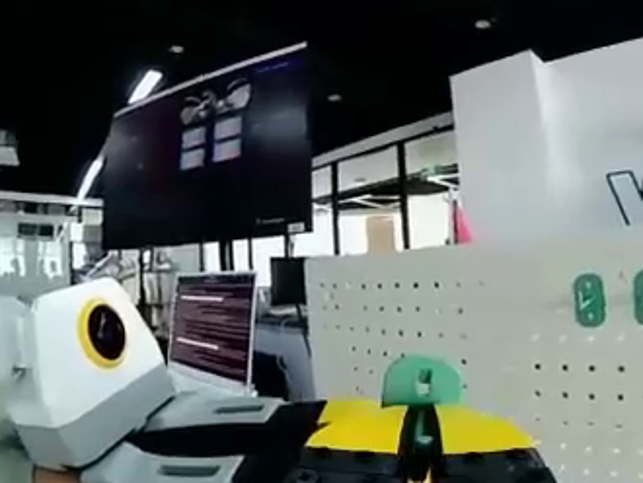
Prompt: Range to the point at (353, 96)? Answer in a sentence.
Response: The camera sees the point at (353, 96) at a depth of 3.57 m.

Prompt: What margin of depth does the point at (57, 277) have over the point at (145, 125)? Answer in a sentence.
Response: The extra depth of the point at (57, 277) over the point at (145, 125) is 3.56 m.

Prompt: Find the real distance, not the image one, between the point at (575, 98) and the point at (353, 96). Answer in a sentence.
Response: The 3D distance between the point at (575, 98) and the point at (353, 96) comes to 1.94 m.

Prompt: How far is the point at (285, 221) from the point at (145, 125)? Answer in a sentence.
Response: The distance separating the point at (285, 221) and the point at (145, 125) is roughly 0.47 m.

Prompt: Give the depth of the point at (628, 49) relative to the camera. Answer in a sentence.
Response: From the lens, the point at (628, 49) is about 2.00 m away.

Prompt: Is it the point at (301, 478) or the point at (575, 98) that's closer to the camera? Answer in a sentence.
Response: Weighing the point at (301, 478) against the point at (575, 98) for camera distance, the nearer is the point at (301, 478).

